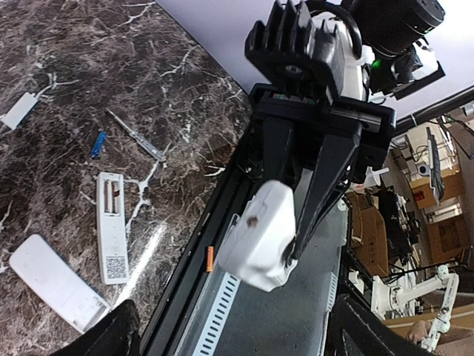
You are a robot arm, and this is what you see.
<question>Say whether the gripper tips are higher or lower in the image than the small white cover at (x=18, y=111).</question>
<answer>Lower</answer>
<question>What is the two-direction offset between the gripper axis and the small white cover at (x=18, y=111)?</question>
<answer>Left by 30.0 cm, up by 6.7 cm</answer>
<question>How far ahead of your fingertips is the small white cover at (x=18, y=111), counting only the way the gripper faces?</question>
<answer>Roughly 21.2 cm</answer>
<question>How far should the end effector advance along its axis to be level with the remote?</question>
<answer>Roughly 2.3 cm</answer>
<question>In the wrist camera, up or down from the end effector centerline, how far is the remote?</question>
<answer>Up by 2.2 cm</answer>
